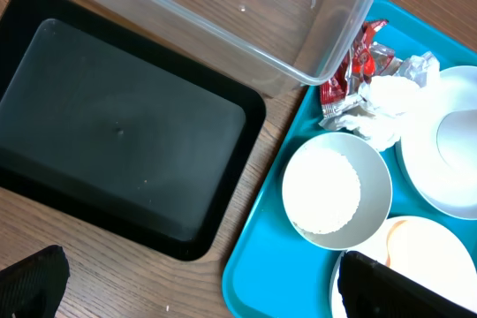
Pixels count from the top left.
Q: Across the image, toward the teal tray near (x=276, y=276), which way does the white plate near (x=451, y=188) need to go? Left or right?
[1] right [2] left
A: 2
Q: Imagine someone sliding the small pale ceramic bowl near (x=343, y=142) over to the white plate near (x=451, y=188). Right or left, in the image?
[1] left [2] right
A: 2
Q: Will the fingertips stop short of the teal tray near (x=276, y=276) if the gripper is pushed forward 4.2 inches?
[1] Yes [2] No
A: 1
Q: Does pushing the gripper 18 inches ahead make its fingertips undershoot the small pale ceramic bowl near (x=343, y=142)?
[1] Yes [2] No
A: 2
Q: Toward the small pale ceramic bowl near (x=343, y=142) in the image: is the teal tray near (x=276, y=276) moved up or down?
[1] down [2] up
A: 2
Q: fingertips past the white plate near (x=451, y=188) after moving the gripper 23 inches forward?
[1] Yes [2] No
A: 1
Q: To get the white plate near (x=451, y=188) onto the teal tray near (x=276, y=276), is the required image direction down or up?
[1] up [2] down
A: 2
